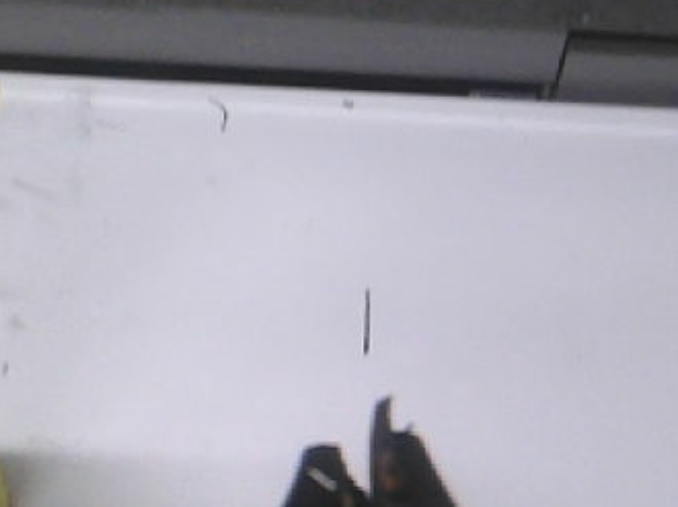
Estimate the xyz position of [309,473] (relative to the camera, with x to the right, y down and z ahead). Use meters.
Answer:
(-0.003, 0.022, 0.102)

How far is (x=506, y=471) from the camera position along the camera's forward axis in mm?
418

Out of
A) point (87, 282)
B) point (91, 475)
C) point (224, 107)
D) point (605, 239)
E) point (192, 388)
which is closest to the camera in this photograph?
point (91, 475)

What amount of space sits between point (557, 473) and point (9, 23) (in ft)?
1.208

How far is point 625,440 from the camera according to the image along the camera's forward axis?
43.1 cm

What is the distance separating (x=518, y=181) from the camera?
1.751 feet

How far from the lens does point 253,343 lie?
45.4 centimetres

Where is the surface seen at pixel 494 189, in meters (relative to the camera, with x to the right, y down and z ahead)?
(0.081, -0.033, 0.528)

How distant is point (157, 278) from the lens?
47.7 cm

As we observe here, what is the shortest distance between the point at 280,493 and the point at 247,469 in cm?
1.7

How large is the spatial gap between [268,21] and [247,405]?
221 mm

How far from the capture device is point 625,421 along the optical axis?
43.7 cm

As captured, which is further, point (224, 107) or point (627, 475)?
point (224, 107)

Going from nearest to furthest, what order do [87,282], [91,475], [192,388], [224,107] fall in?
[91,475]
[192,388]
[87,282]
[224,107]

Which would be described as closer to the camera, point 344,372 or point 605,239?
point 344,372

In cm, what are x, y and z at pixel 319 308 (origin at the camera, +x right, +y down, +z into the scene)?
(-0.9, 2.6, 46.9)

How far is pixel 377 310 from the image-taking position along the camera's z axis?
470 mm

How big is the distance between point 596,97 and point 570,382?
0.680 feet

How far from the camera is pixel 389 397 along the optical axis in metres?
0.439

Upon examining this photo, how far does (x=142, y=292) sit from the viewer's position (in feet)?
1.540

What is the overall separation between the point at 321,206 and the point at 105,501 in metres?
0.186

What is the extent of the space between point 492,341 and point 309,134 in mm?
162
